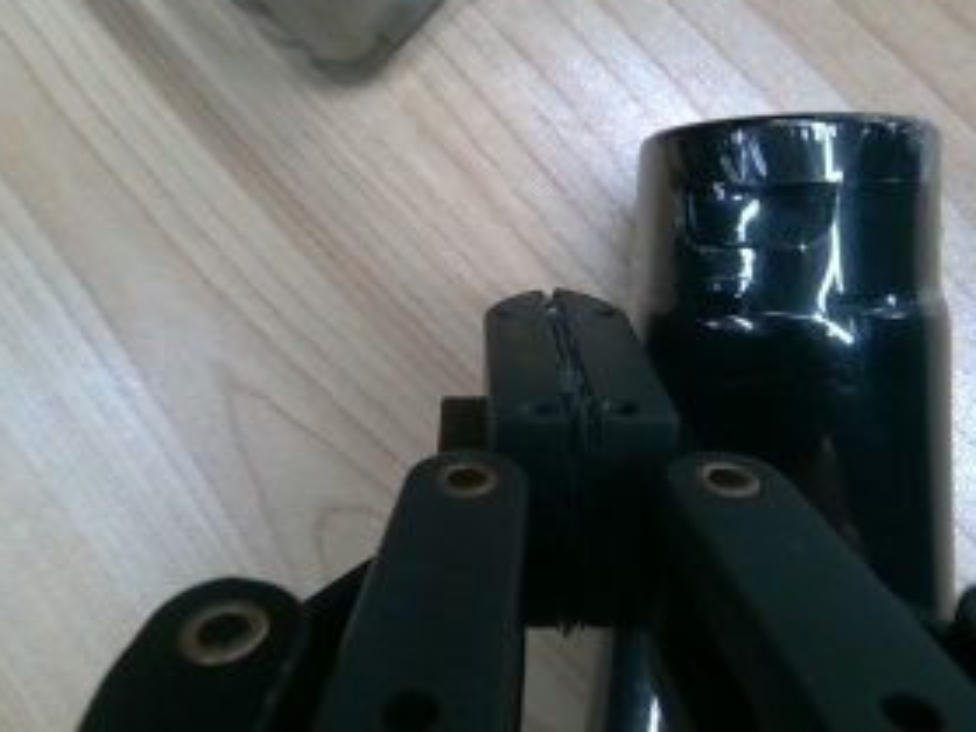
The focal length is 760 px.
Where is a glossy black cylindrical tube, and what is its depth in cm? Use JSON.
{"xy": [792, 316], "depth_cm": 8.6}
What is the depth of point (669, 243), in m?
0.081
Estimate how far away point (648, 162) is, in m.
0.084
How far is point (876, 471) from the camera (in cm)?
7.6
